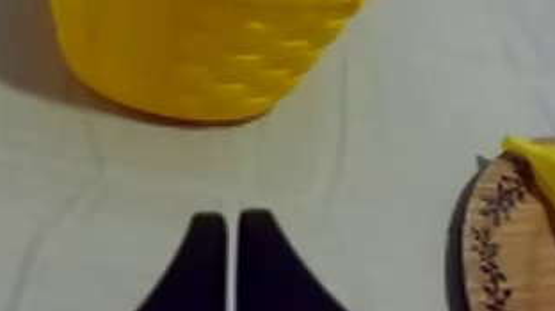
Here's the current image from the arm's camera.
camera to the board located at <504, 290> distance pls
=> ~0.381 meters
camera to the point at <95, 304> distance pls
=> ~0.305 meters
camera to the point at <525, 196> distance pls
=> ~0.445 meters
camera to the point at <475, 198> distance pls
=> ~0.425 meters
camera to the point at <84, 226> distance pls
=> ~0.334 meters
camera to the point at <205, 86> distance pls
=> ~0.374 meters
